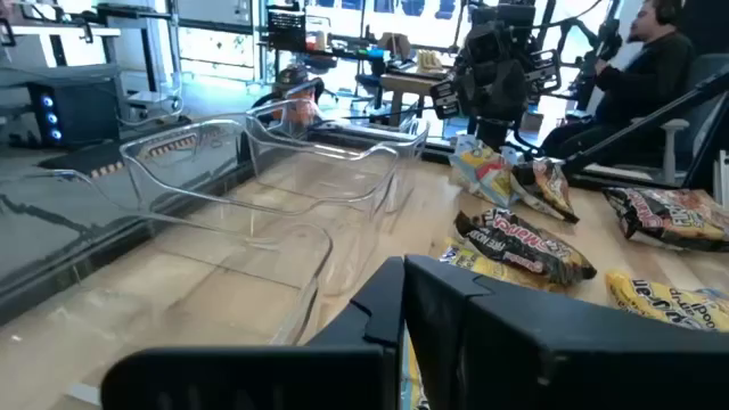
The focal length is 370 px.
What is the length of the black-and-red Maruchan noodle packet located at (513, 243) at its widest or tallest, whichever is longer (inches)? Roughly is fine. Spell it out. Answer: six inches
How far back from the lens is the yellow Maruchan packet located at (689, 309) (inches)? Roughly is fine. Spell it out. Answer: twelve inches
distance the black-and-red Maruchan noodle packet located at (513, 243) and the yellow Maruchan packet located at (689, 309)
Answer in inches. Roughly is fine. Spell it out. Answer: six inches
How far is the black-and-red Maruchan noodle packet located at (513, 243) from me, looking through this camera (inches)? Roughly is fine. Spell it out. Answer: sixteen inches
